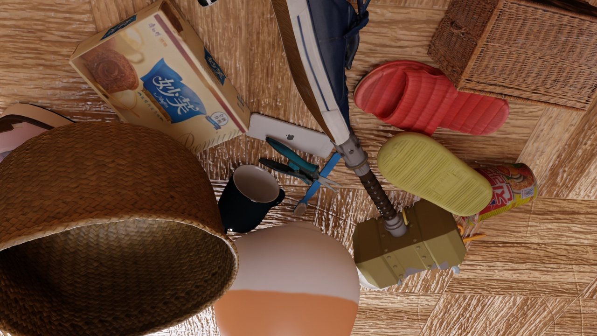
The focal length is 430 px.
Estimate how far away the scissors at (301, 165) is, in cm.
70.3
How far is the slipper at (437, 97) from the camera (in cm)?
63.2
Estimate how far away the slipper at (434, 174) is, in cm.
66.4
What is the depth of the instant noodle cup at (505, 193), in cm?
72.8
